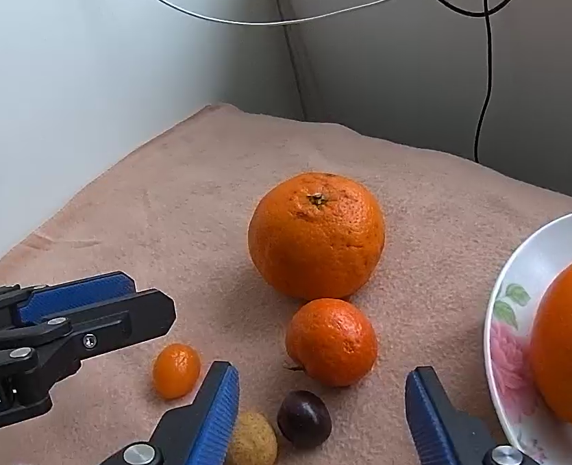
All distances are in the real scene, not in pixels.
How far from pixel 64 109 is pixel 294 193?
258 mm

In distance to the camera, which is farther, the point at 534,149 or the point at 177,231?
the point at 534,149

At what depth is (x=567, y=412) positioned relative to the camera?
115 millimetres

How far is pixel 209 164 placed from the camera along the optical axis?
36.1 centimetres

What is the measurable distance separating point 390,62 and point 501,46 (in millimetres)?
132

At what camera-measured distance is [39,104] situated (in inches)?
12.38

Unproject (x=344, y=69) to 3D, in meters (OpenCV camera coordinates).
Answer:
(0.068, -0.197, 0.479)

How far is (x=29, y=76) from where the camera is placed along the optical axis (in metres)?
0.30

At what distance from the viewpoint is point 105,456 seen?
0.18m

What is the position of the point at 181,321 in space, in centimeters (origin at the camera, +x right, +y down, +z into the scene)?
(-6.2, 5.1, 23.8)

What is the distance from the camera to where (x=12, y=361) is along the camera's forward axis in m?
0.09

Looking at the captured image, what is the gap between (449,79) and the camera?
0.39m

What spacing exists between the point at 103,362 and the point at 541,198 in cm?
29.4

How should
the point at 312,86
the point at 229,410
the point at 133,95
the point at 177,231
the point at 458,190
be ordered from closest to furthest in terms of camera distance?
1. the point at 229,410
2. the point at 458,190
3. the point at 177,231
4. the point at 133,95
5. the point at 312,86

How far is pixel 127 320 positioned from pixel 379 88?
0.41m

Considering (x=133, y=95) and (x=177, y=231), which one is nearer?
(x=177, y=231)

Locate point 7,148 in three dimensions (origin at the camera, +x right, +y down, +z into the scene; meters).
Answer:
(-0.242, -0.077, 0.303)

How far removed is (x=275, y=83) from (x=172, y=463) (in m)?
0.51

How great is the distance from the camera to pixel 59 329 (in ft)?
0.40

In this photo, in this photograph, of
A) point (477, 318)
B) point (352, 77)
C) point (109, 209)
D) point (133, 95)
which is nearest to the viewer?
point (477, 318)

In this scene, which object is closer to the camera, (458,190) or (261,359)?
(261,359)

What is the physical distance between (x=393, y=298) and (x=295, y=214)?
6.8 centimetres

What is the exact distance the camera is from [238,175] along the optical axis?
13.23 inches
